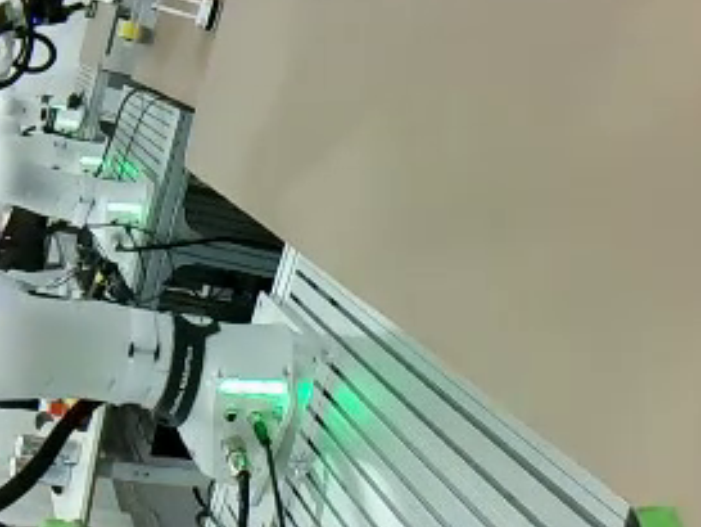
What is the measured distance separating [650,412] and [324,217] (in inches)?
15.24

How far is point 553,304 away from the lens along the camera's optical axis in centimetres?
43.9

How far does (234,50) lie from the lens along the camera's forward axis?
105.0 cm

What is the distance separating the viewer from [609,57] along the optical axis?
436mm

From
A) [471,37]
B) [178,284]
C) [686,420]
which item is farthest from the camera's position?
[178,284]

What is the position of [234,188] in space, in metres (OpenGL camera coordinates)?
(-0.116, 0.075, -0.942)

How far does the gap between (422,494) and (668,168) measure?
18.29 inches

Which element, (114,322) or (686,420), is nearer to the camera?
(686,420)

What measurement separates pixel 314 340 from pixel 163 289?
3.411 feet

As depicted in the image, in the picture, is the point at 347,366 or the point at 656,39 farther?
the point at 347,366

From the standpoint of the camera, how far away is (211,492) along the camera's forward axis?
1202 mm

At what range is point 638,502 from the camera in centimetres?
35.9

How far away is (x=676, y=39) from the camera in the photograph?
39.4cm

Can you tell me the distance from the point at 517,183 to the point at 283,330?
2.035 ft

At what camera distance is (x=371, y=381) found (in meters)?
0.90

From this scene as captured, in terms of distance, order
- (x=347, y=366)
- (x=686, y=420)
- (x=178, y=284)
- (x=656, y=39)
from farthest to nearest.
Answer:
(x=178, y=284) → (x=347, y=366) → (x=656, y=39) → (x=686, y=420)

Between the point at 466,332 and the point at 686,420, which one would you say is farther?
the point at 466,332

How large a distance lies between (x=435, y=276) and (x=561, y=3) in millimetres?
171

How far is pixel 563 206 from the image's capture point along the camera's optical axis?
1.464 ft

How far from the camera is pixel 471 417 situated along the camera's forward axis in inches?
29.26

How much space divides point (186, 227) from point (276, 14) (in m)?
1.12

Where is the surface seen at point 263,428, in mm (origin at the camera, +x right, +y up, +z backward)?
(-95, -178, -1007)

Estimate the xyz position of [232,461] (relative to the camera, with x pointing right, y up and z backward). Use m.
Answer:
(-0.131, -0.218, -1.020)
